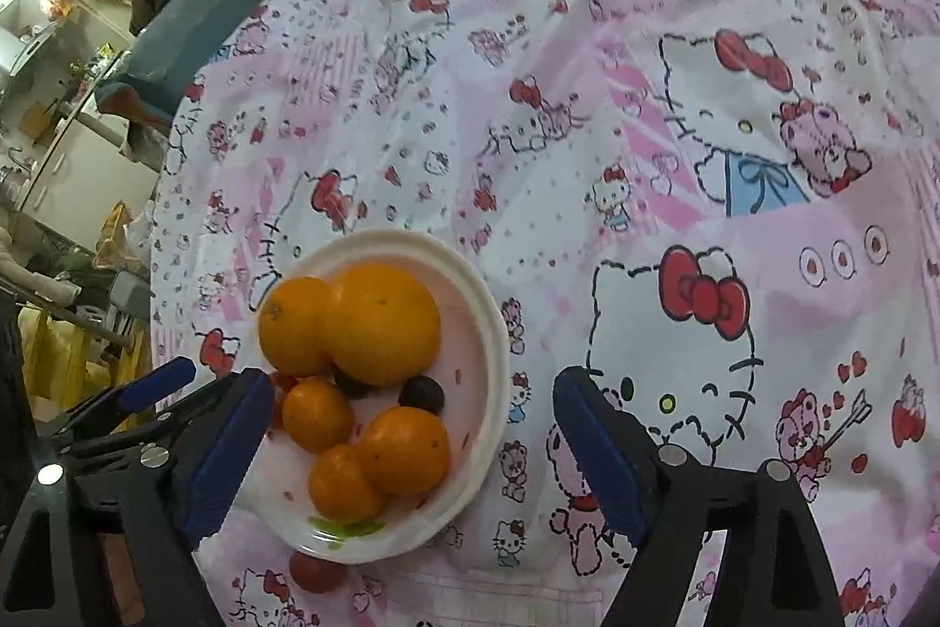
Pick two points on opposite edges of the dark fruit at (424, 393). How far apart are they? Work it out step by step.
Physical size ≈ 2.3 cm
Edges: (402, 387), (444, 399)
Size in the image = √((444 − 402)² + (399 − 387)²) = 44 px
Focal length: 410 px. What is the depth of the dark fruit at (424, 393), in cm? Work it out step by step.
Depth = focal length × physical size ÷ size in the image = 410 × 2.3 ÷ 44 = 21.4 cm
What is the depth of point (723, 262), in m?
0.138
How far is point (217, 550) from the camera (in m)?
0.225
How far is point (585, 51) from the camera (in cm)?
24.0
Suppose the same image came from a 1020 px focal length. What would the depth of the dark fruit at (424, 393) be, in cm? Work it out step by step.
Depth = focal length × physical size ÷ size in the image = 1020 × 2.3 ÷ 44 = 53.3 cm
